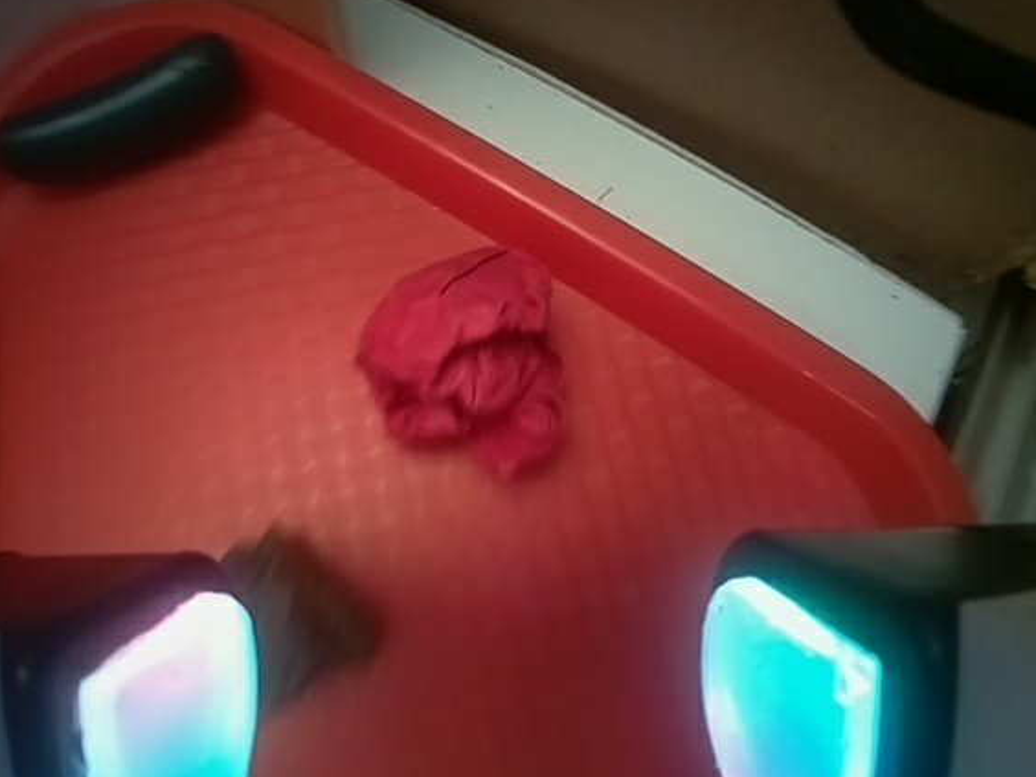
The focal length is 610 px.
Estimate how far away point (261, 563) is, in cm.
13.3
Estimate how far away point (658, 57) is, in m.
0.171
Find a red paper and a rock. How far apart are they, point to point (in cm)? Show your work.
Red paper: pixel (465, 362), depth ≈ 12.7 cm
Rock: pixel (300, 614), depth ≈ 12.9 cm
Gap across the image ≈ 6.5 cm
Depth gap = 12.9 − 12.7 = 0.2 cm
Distance = √(gap across the image² + depth gap²) = √(6.5² + 0.2²) = 6.5 cm
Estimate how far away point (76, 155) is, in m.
0.162
